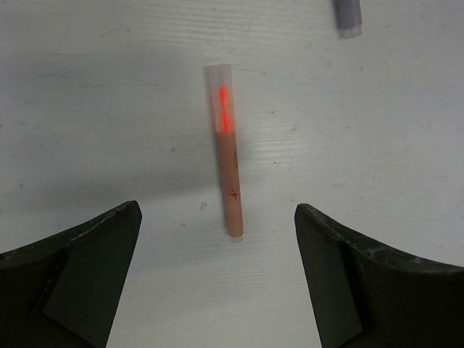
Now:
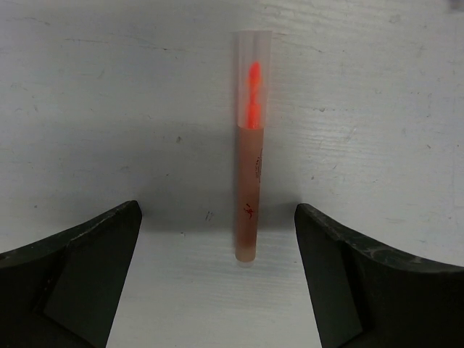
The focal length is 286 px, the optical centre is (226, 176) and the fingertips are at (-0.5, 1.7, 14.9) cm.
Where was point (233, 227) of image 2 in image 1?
[223, 212]
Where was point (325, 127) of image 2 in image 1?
[276, 124]
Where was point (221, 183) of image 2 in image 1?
[208, 178]
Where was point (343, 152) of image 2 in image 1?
[292, 140]
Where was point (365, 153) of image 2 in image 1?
[308, 138]
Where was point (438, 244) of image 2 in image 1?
[371, 197]
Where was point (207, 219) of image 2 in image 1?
[202, 209]
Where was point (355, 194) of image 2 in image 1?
[307, 170]
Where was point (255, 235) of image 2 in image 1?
[241, 213]
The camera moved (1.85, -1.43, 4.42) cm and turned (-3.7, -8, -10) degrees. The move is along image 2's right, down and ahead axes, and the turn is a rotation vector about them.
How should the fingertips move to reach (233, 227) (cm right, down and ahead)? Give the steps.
Same point in image 1: (223, 212)
Lens distortion: small
Without the rotation = (223, 212) rotated by (3.7, 8, 10) degrees = (258, 196)
Shift in y = 196 - 227 = -31 px
Pixels from centre = 196 - 176 = 20 px
Depth = (focal length · move down - pixels from centre · move ahead) / shift = (286 · (-1.43) - 20 · 4.42) / (-31) = (-408.98 - 88.4) / (-31) = -497.38 / (-31) = 16.0 cm
Right of the camera = (x - centre x) · depth / focal length = (233 - 226) · 16.0 / 286 = 0.4 cm
Down from the camera = (y - centre y) · depth / focal length = (227 - 176) · 16.0 / 286 = 2.9 cm
Offset = (right, down, depth) - fingertips = (0.4, 2.9, 16.0) - (-0.5, 1.7, 14.9) = (0.9, 1.2, 1.1) cm
Would closing now pinch that exact spot? maybe
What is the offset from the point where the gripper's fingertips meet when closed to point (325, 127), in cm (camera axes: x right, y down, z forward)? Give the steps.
Same point in image 1: (276, 124)
Lens distortion: small
Without the rotation = (276, 124) rotated by (3.7, 8, 10) degrees = (330, 116)
Shift in y = 116 - 127 = -11 px
Pixels from centre = 116 - 176 = -60 px
Depth = (focal length · move down - pixels from centre · move ahead) / shift = (286 · (-1.43) - (-60) · 4.42) / (-11) = (-408.98 - (-265.2)) / (-11) = -143.78 / (-11) = 13.1 cm
Right of the camera = (x - centre x) · depth / focal length = (325 - 226) · 13.1 / 286 = 4.5 cm
Down from the camera = (y - centre y) · depth / focal length = (127 - 176) · 13.1 / 286 = -2.2 cm
Offset = (right, down, depth) - fingertips = (4.5, -2.2, 13.1) - (-0.5, 1.7, 14.9) = (5.0, -3.9, -1.8) cm
Would closing now pinch that exact spot? no
